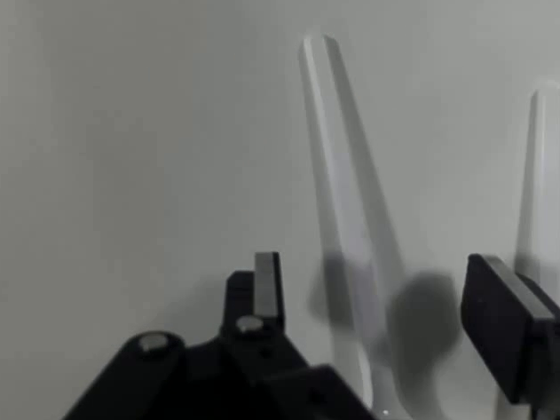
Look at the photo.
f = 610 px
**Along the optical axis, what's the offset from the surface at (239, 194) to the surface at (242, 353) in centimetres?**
-6.9 centimeters.

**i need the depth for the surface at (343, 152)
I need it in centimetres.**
17.6 centimeters.

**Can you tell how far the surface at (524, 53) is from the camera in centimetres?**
17.1 centimeters.

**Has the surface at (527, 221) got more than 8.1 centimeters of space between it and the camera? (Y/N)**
Y.

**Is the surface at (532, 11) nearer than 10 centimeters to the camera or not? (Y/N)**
N.

